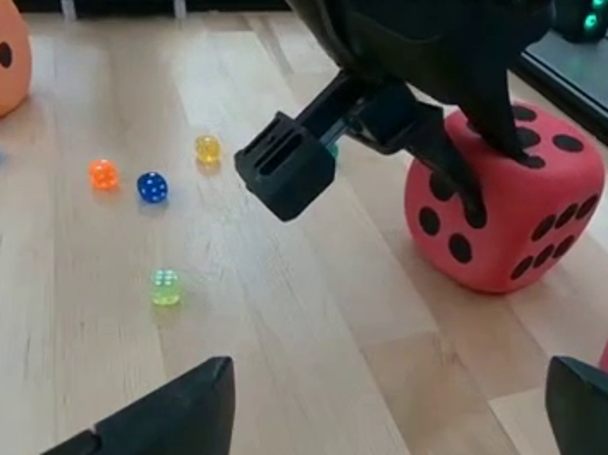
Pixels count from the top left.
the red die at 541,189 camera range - 265 mm
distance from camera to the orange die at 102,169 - 347 mm
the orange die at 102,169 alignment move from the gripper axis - left by 163 mm / up by 3 mm
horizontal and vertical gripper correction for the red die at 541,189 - right by 81 mm / up by 7 mm
